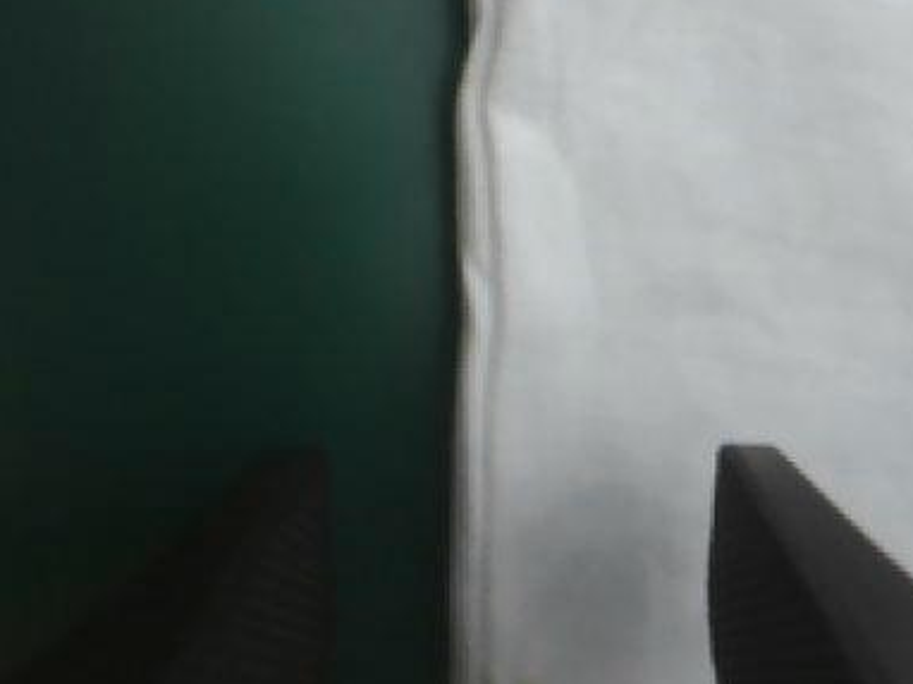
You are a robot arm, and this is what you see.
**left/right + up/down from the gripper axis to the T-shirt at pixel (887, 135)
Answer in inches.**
You'd move 1.7 in to the right and 1.2 in up.

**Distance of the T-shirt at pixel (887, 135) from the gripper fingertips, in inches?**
Estimated at 2.4 in.

